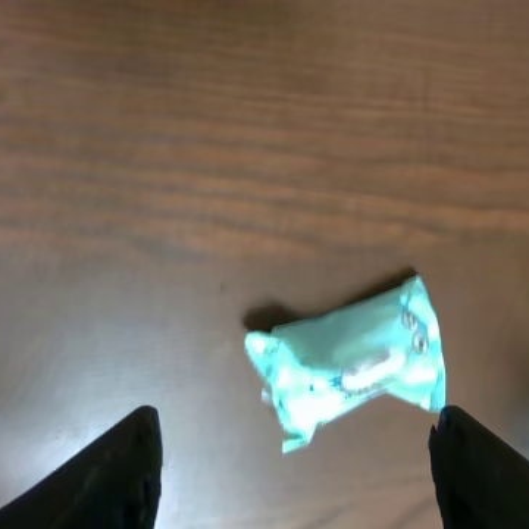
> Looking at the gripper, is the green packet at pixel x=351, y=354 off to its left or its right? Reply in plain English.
For alignment with the green packet at pixel x=351, y=354, the direction of travel is right.
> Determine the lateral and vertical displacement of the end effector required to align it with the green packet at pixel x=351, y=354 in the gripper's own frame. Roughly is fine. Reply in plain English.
To center the green packet at pixel x=351, y=354 on the tool axis, the gripper moves 1 inch right and 4 inches down.
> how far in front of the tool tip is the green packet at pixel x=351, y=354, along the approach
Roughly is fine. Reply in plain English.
The approach-axis offset between the TCP and the green packet at pixel x=351, y=354 is 6 inches.
